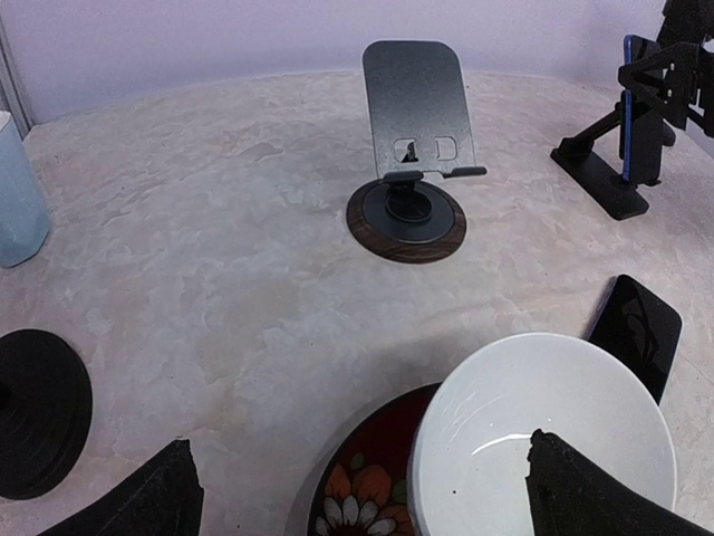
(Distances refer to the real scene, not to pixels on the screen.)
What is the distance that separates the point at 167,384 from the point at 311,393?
0.275 feet

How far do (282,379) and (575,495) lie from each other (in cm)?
17.0

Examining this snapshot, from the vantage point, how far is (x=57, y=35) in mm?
349

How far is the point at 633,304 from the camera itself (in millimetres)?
251

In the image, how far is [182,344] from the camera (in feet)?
0.720

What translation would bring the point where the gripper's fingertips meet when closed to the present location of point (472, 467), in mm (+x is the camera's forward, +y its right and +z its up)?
(63, 50, -39)

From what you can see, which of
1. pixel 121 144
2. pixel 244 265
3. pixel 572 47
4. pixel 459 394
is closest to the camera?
pixel 459 394

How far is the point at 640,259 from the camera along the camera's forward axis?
29.8 centimetres

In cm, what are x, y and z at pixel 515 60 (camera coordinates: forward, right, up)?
(57.8, 27.2, 35.8)

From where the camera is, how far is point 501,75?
1.821ft

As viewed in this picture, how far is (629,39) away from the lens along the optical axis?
252 mm

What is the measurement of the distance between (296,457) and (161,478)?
0.119 metres

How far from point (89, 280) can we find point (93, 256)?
2.5 centimetres

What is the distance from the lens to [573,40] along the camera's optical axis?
1.839ft

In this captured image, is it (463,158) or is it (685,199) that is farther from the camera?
(685,199)

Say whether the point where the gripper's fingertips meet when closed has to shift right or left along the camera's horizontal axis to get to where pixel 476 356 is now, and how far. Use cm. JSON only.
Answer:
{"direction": "right", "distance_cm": 4.5}

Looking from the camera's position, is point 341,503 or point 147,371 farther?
point 147,371

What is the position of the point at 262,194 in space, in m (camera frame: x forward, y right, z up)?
(0.314, -0.078, 0.061)

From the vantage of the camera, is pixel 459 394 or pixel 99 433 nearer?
pixel 459 394

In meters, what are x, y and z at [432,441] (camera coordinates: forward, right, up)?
(0.132, 0.027, -0.062)

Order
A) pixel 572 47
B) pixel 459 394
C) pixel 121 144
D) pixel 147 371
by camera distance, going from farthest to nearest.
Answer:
pixel 572 47 > pixel 121 144 > pixel 147 371 > pixel 459 394

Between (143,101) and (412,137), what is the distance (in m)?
0.392

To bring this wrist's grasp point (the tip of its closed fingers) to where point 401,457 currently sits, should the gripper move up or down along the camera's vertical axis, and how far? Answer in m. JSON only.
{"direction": "down", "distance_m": 0.041}

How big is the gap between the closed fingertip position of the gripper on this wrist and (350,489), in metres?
0.086

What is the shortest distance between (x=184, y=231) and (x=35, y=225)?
0.439 ft

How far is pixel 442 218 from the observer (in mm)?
296

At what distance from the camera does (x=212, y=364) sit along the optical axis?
0.213 metres
